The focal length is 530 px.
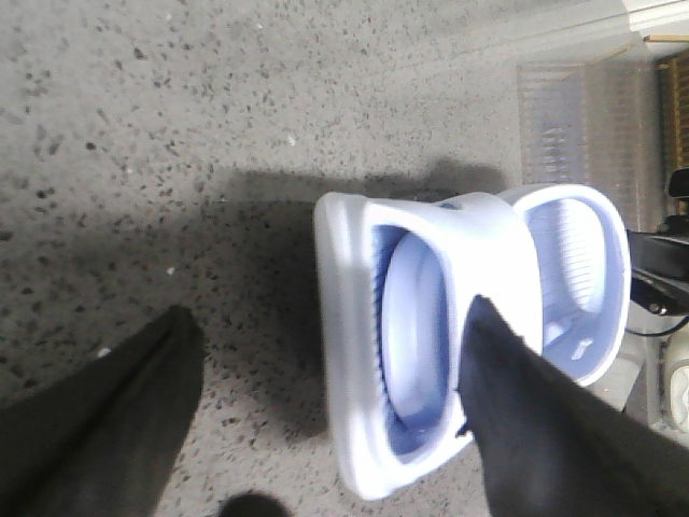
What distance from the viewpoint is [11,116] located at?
4.72 inches

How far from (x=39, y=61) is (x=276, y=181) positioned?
8.2 centimetres

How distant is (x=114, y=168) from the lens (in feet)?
0.459

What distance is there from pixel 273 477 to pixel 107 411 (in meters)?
0.126

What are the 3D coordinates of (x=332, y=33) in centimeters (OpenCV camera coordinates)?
(-0.6, -8.3, 22.0)

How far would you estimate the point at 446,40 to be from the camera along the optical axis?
312 mm

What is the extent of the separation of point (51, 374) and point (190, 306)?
4.1cm

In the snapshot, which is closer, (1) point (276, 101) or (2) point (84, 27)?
(2) point (84, 27)

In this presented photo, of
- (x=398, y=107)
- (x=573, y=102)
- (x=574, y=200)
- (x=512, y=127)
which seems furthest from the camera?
(x=573, y=102)

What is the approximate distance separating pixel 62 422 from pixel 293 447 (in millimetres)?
135

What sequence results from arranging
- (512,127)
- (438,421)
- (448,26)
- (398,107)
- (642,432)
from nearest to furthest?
(642,432), (438,421), (398,107), (448,26), (512,127)

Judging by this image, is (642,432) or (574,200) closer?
(642,432)

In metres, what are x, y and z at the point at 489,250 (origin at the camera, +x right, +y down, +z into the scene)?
(0.049, 0.005, 0.179)

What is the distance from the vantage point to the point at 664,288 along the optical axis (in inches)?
14.26

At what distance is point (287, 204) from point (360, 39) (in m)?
0.091

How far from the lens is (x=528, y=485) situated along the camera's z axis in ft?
0.271

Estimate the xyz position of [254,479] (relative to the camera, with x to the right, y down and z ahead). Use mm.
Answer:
(-30, 82, 177)

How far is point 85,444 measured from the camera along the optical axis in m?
0.069

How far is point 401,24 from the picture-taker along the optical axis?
267mm

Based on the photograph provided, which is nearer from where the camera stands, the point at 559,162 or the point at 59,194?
the point at 59,194

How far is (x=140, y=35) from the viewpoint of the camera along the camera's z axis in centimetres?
14.7

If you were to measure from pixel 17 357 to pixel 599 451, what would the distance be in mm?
118

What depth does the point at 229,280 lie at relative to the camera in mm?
170
